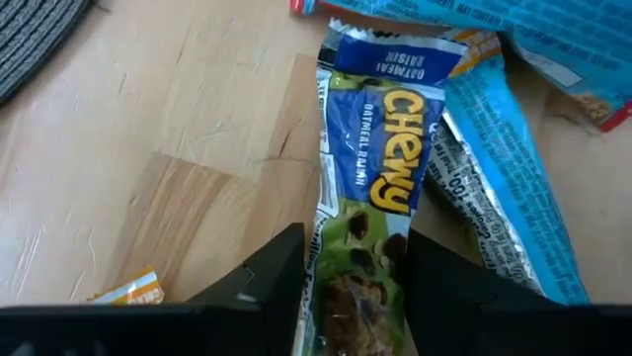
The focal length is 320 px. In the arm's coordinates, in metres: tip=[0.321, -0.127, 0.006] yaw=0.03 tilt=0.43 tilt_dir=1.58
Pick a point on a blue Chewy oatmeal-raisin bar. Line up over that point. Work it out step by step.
Blue Chewy oatmeal-raisin bar: pixel (380, 169)
Spot straight below the gripper: (348, 236)
Error right in the image ~ 0.007 m
Error up in the image ~ 0.020 m
Image right, in the arm's axes = (cos(yaw), sin(yaw)) = (cos(0.03), sin(0.03)) = (1.000, 0.030)
Image up, in the arm's axes = (-sin(yaw), cos(yaw)) = (-0.030, 1.000)
Move = error right * image right + error up * image up = 0.007 * (1.000, 0.030) + 0.020 * (-0.030, 1.000) = (0.006, 0.020) m
New position = tip + move = (0.321, -0.127) + (0.006, 0.020) = (0.327, -0.107) m
Distance to move = sqrt(0.006**2 + 0.020**2) = 0.021 m
Lined up to begin with (within 0.02 m)? 0.021 >= 0.02, so no
